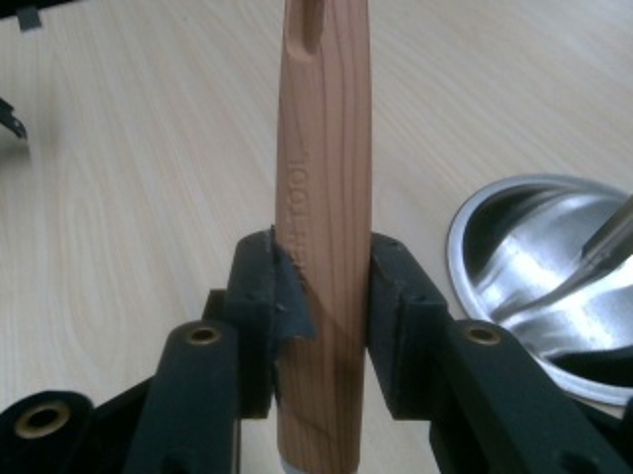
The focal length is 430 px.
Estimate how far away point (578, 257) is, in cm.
23.6
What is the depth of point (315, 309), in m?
0.089
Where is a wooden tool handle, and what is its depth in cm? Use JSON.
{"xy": [325, 74], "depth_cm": 8.5}
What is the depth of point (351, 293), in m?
0.089
